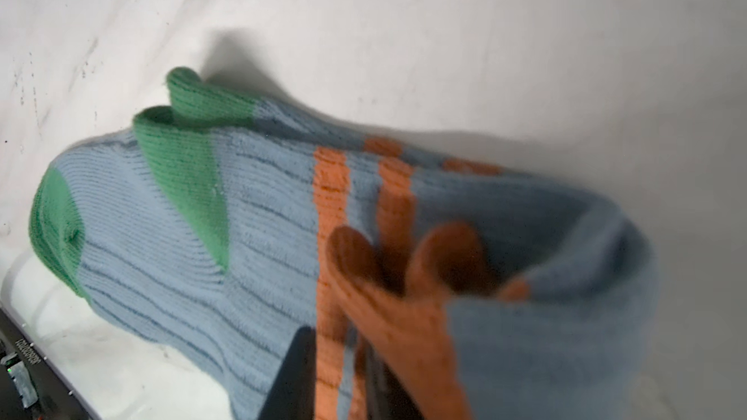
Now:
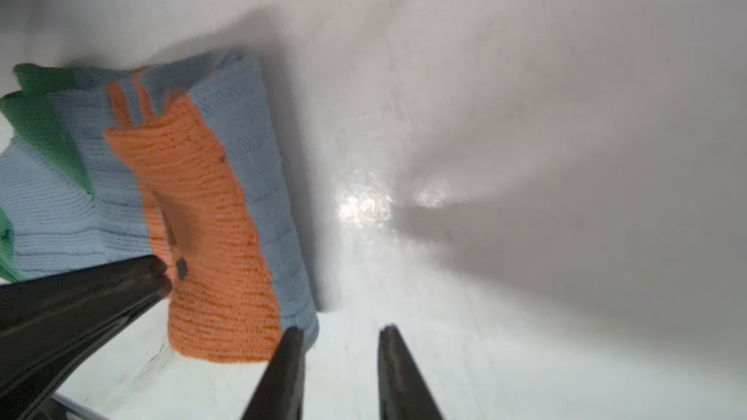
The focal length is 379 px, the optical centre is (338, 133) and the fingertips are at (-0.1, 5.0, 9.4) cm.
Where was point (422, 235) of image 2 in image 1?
out of view
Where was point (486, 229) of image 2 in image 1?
out of view
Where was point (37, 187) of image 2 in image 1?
[134, 208]
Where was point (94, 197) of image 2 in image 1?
[227, 273]
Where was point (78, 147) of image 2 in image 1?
[230, 209]
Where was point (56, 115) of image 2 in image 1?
[213, 160]
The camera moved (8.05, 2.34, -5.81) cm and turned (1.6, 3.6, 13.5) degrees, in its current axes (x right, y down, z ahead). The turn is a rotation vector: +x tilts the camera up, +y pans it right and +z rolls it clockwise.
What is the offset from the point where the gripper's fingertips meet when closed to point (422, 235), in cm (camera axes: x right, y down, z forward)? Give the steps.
Match in image 1: out of view, so can't triangulate
Estimated depth ~ 11.1 cm
Right of the camera ~ 2.5 cm
Down from the camera ~ 2.8 cm
Offset = (right, down, depth) - fingertips = (2.5, 2.8, 11.1) - (-0.1, 5.0, 9.4) = (2.6, -2.2, 1.7) cm
Between the fingers? no
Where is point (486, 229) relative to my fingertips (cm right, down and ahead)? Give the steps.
Match in image 1: out of view, so can't triangulate
Estimated depth ~ 10.1 cm
Right of the camera ~ 4.0 cm
Down from the camera ~ 2.4 cm
Offset = (right, down, depth) - fingertips = (4.0, 2.4, 10.1) - (-0.1, 5.0, 9.4) = (4.1, -2.6, 0.7) cm
Between the fingers? no
